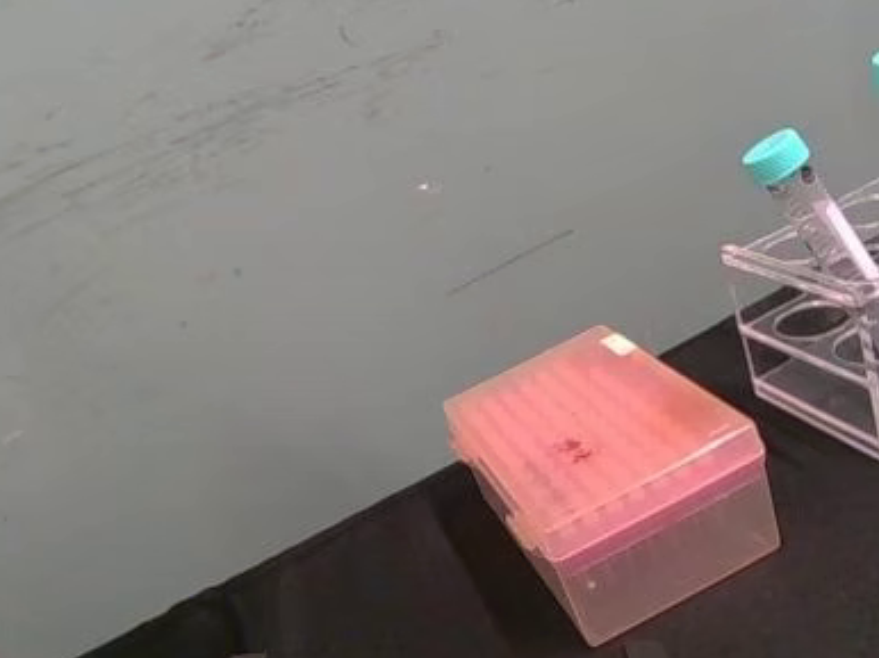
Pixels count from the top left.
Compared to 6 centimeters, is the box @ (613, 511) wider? Yes
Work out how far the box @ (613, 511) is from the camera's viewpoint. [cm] Maybe 30.0 centimeters.
